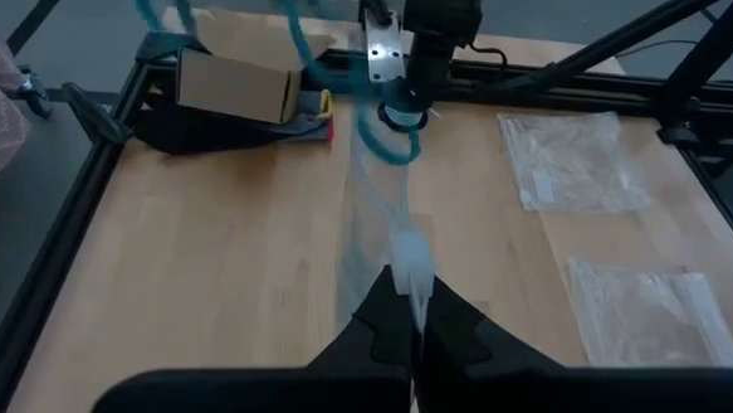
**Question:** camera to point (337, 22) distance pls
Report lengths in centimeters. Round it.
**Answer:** 66 centimeters

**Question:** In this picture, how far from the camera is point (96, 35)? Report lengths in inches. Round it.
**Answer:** 68 inches

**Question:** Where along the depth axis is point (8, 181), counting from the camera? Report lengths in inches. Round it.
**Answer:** 47 inches

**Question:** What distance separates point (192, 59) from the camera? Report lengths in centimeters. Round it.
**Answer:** 38 centimeters

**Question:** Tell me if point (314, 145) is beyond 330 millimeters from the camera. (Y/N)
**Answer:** Y

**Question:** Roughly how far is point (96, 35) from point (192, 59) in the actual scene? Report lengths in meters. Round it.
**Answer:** 1.78 meters

